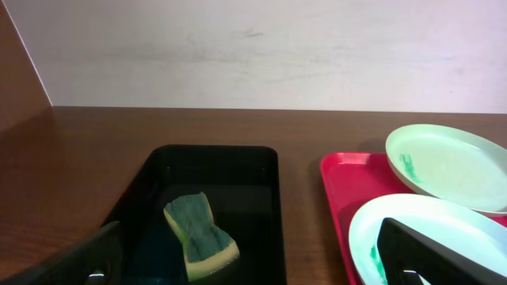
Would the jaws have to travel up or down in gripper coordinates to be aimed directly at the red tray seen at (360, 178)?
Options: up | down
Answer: down
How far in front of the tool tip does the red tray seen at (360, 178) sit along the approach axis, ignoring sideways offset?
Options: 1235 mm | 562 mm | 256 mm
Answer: 256 mm
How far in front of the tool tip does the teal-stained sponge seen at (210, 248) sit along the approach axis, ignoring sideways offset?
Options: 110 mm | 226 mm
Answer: 110 mm
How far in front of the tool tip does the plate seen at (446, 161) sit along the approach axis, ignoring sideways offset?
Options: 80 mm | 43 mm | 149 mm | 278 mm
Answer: 278 mm
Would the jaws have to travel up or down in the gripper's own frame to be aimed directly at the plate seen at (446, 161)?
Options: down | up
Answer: down
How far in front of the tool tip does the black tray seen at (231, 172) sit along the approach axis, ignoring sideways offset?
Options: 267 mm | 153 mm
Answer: 267 mm
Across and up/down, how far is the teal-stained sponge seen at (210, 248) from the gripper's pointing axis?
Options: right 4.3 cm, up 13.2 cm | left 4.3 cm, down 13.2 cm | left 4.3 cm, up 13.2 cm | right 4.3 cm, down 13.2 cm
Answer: left 4.3 cm, down 13.2 cm
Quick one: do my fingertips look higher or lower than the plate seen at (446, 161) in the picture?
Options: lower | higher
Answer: lower
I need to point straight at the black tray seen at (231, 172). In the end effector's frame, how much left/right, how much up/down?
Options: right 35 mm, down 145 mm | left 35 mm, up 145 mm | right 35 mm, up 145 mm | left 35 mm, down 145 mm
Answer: left 35 mm, down 145 mm
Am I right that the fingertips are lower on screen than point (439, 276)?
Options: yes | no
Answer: no
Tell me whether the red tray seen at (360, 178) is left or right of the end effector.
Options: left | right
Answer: right
